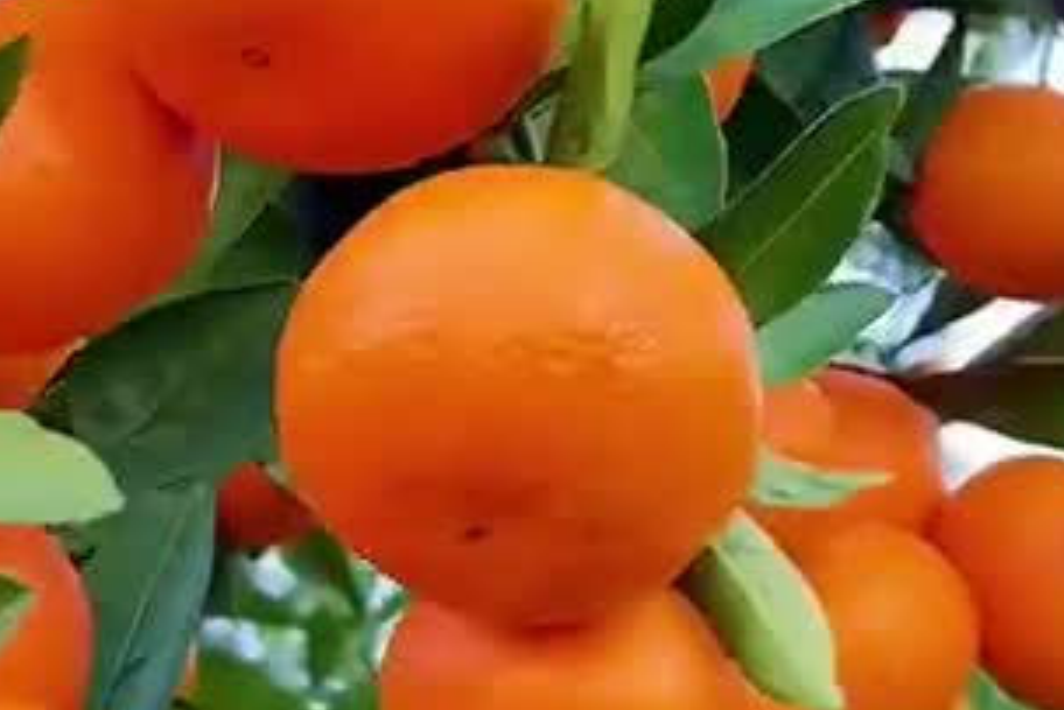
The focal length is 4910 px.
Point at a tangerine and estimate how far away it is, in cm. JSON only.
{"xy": [519, 393], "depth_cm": 60.5}
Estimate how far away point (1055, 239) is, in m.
0.952
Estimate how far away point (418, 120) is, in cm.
63.4
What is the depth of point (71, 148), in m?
0.646
